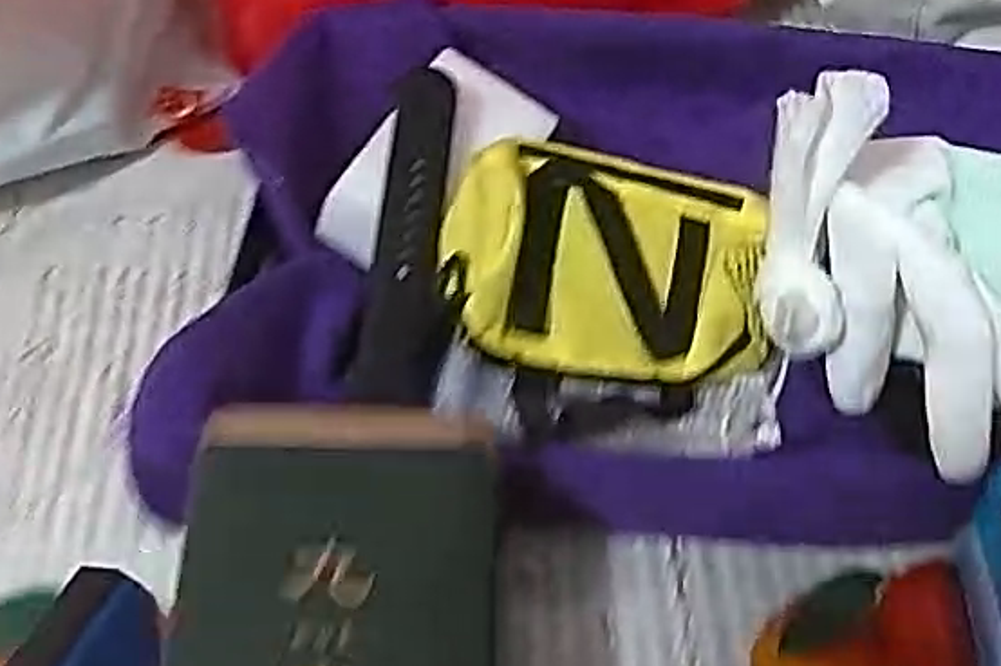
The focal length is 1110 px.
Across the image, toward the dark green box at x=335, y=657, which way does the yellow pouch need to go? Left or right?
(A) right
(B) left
(B)
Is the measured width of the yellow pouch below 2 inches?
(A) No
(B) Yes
(A)
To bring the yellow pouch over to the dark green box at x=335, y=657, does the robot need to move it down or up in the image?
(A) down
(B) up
(A)
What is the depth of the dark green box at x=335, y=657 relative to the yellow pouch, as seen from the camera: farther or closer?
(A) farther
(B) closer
(B)
